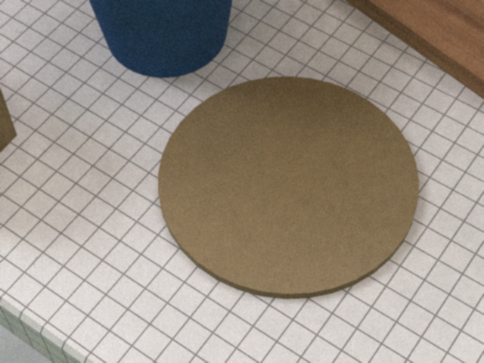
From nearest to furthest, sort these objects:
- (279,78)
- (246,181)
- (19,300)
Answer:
(19,300)
(246,181)
(279,78)

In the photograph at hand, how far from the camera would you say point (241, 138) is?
36.2 cm

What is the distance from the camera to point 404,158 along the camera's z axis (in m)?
0.356

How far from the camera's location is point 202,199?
1.138ft

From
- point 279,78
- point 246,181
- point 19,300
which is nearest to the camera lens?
point 19,300

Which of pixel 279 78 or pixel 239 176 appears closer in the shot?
pixel 239 176

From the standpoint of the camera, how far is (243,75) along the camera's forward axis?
38.5cm

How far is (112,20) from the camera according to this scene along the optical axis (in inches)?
14.08

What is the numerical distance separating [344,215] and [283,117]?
50 millimetres

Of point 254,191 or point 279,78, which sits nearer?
point 254,191

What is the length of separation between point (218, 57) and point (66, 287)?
0.118 meters

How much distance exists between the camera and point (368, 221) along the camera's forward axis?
34.1 cm

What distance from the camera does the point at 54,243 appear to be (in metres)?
0.342

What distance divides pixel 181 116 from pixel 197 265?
0.068 meters

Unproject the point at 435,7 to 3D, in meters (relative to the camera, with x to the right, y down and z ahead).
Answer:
(0.080, -0.072, 0.391)

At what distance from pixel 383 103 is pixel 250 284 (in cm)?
9.8

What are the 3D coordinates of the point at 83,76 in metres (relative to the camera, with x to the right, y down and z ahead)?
(-0.065, -0.043, 0.386)

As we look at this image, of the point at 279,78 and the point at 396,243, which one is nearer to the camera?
the point at 396,243

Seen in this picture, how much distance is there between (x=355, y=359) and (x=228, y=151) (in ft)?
0.307

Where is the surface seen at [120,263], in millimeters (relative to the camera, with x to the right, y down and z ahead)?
(-43, 29, 337)

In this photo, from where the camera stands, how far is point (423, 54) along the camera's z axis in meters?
0.388

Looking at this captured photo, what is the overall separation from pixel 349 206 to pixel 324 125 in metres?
0.038

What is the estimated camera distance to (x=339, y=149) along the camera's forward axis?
35.9 cm
